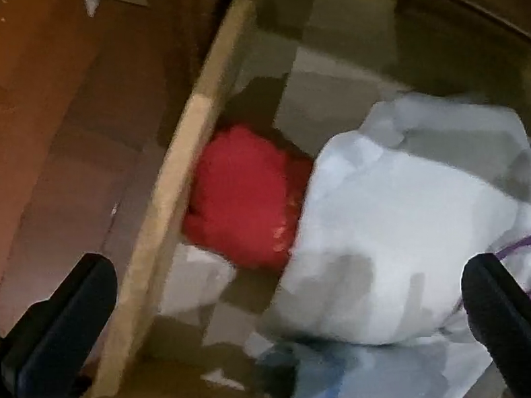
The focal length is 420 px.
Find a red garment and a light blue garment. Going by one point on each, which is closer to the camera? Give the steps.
Red garment: at (245, 199), depth ≈ 19.1 cm
Light blue garment: at (359, 387), depth ≈ 15.5 cm
Compare the depths: 15.5 < 19.1
Closer: light blue garment
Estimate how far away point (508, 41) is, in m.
0.29
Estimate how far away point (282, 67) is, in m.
0.26
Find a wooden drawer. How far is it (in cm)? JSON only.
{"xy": [184, 165], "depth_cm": 16.9}
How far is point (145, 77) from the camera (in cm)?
51.0
